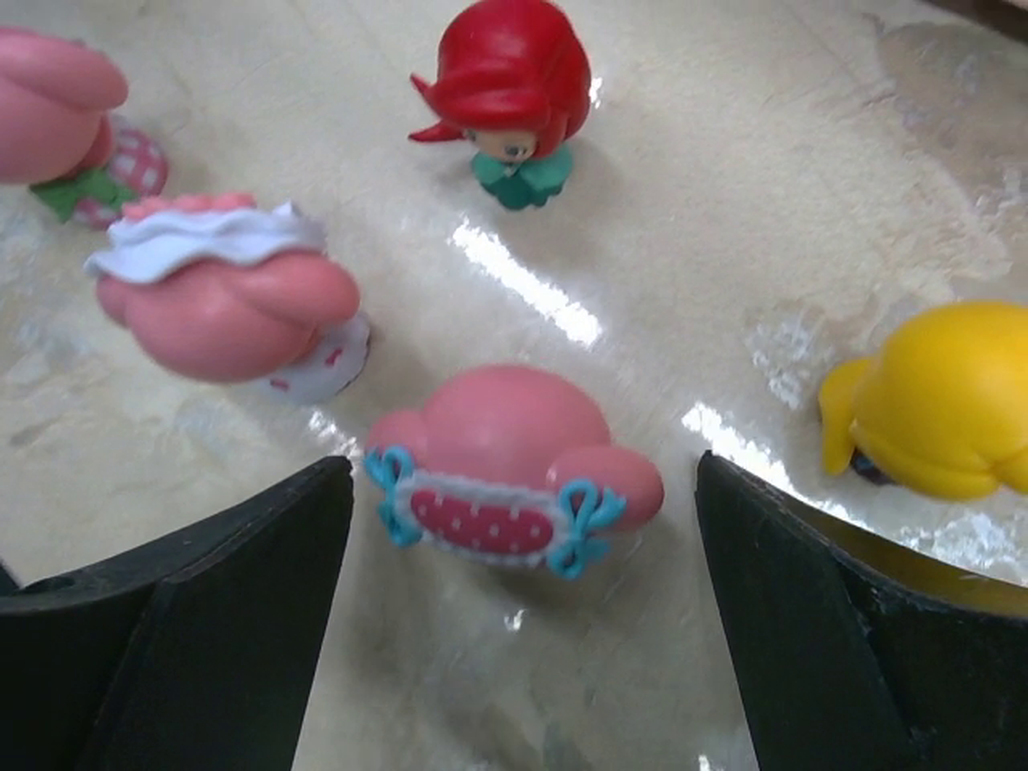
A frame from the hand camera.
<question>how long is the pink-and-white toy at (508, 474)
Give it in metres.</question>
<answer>0.055 m or so.</answer>
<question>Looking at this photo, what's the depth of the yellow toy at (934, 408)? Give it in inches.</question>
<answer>I'd say 4.0 in.</answer>
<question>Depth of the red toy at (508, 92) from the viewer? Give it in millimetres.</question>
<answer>125 mm, roughly.</answer>
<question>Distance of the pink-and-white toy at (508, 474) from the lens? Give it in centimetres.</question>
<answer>I'd estimate 10.7 cm.</answer>
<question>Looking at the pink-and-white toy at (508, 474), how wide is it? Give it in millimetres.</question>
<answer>Around 36 mm, I'd say.</answer>
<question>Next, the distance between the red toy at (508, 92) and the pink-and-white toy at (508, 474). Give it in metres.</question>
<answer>It comes to 0.076 m.</answer>
